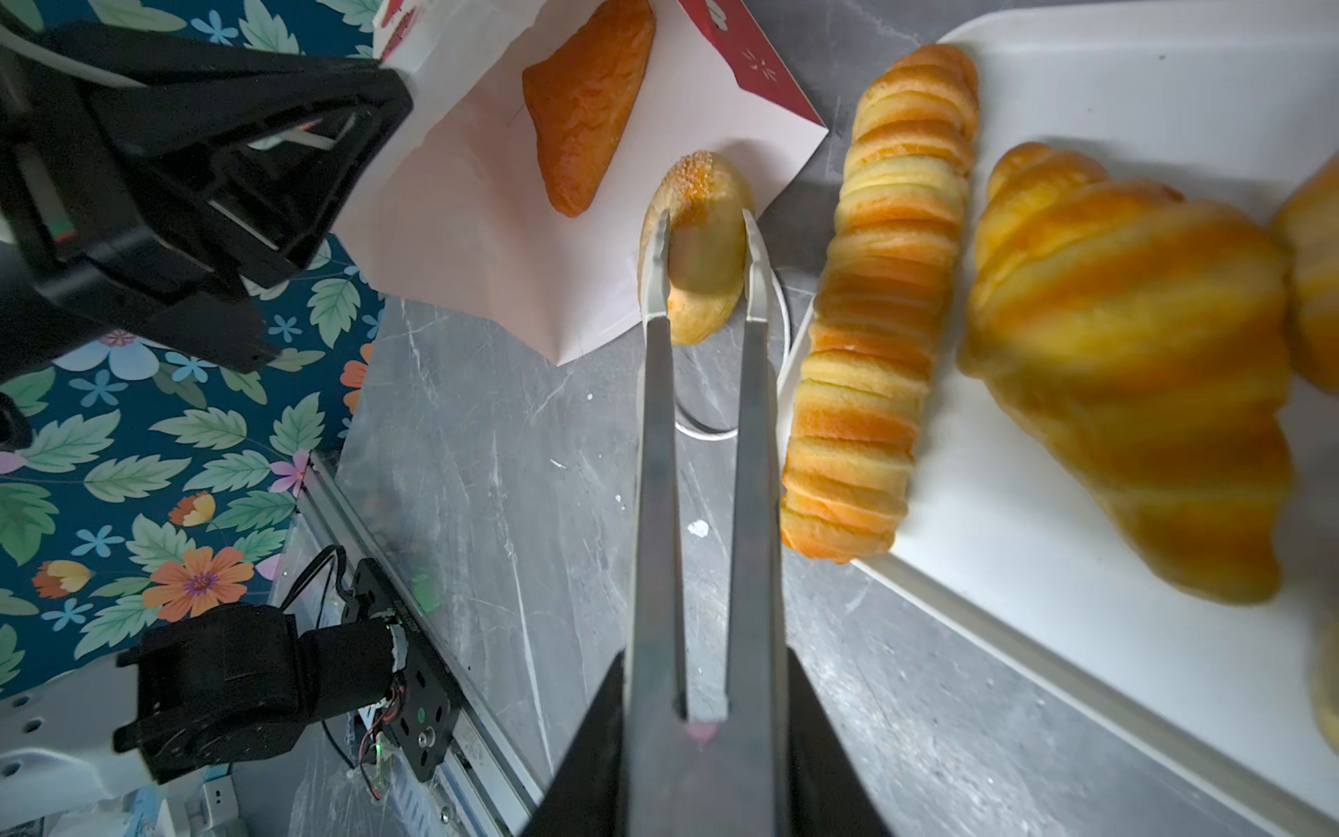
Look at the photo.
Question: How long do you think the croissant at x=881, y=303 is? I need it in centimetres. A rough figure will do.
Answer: The estimate for the length of the croissant at x=881, y=303 is 20 centimetres.

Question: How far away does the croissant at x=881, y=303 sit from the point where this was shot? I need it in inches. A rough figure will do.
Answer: The camera sees the croissant at x=881, y=303 at a depth of 7 inches.

